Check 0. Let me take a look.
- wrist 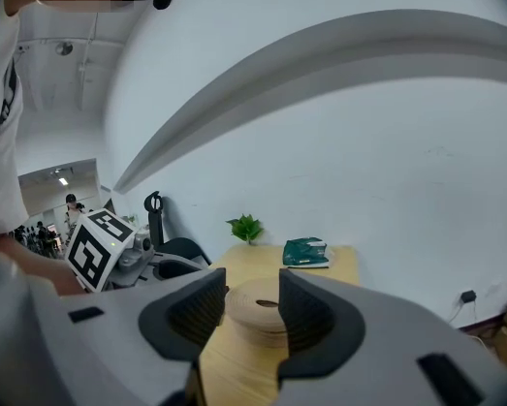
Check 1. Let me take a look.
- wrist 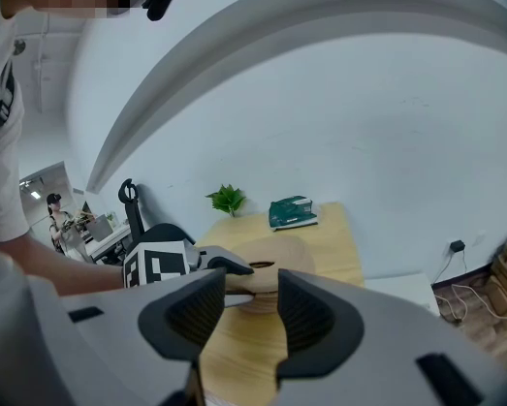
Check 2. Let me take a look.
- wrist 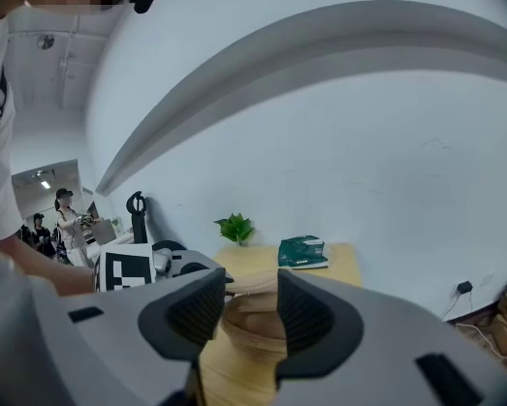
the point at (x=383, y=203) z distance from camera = 42cm
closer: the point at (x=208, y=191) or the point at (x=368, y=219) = the point at (x=368, y=219)
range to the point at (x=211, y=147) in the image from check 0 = 74cm
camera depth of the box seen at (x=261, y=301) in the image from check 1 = 25cm
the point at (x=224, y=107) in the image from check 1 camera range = 53cm
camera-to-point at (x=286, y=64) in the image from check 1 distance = 39cm
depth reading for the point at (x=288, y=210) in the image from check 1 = 51cm
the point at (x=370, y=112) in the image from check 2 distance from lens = 35cm
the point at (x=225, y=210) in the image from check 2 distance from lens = 72cm
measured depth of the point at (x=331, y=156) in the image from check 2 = 45cm
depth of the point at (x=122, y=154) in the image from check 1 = 95cm
